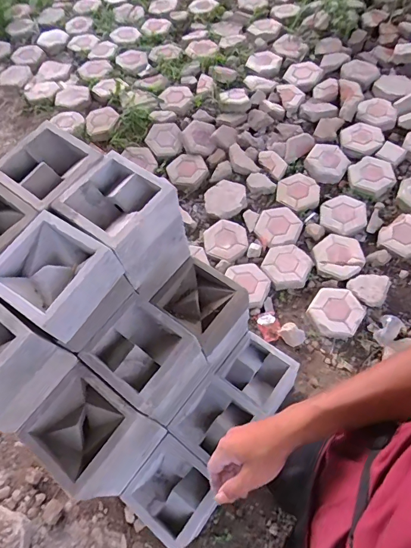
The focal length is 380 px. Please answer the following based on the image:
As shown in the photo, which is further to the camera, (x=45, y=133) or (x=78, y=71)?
(x=78, y=71)

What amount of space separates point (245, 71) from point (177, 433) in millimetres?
2006

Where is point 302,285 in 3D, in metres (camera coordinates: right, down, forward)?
(0.419, 0.050, 1.634)

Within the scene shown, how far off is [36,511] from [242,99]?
209.3cm

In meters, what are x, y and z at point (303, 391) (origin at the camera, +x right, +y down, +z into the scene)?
(0.374, 0.449, 1.451)

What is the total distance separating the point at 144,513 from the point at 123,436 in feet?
1.036

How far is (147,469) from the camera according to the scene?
1025 mm

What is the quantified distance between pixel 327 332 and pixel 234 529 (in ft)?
2.532

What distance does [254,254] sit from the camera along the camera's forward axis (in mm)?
1729

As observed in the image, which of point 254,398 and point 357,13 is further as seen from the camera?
point 357,13

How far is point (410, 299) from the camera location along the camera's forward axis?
1.560m

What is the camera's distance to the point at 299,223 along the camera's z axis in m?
1.758

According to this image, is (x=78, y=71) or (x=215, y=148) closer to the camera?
(x=215, y=148)

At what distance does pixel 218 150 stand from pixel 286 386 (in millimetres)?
1284

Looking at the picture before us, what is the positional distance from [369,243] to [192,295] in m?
1.005

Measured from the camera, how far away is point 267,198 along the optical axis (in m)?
1.865

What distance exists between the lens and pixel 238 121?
6.627 feet

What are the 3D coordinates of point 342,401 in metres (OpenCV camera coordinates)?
(0.156, 0.146, 0.434)

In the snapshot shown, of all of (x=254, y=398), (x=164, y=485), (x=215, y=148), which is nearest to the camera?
(x=164, y=485)

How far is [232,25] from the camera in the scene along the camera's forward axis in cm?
239.5

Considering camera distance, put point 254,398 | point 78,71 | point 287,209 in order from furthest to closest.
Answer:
1. point 78,71
2. point 287,209
3. point 254,398

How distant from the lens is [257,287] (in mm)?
1637

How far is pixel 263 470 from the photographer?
449mm
